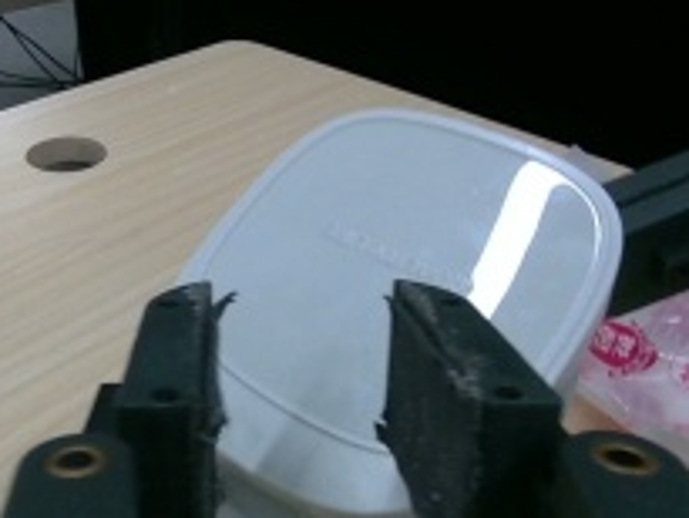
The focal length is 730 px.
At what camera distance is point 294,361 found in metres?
0.129

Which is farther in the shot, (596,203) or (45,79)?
(45,79)

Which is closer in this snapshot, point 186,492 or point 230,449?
point 186,492

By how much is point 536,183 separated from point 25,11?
6.036 ft

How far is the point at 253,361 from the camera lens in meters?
0.130

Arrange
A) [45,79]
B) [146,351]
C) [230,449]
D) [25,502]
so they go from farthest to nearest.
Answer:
[45,79]
[230,449]
[146,351]
[25,502]

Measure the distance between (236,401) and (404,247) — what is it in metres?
0.049

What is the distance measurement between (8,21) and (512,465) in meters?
1.854

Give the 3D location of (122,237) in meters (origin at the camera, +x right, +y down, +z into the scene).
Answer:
(-0.118, -0.012, 0.375)

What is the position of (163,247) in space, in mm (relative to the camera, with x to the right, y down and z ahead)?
(-95, -6, 372)

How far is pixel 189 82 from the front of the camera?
566 millimetres

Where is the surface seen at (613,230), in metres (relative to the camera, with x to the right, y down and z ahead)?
(0.047, -0.005, 0.138)

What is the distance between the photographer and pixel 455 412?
0.078 meters

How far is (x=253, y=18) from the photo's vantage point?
1.315 metres

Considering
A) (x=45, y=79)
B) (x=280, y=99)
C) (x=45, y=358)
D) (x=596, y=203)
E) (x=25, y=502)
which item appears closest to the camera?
(x=25, y=502)

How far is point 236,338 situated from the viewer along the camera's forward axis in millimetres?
137

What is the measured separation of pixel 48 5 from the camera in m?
1.716

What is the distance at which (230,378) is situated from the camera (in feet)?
0.421

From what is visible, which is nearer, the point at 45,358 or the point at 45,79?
the point at 45,358

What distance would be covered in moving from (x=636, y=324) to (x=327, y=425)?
0.237 m

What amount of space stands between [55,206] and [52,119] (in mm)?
121

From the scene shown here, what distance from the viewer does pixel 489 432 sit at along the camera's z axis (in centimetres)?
7.4

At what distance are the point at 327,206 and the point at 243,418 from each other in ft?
0.195
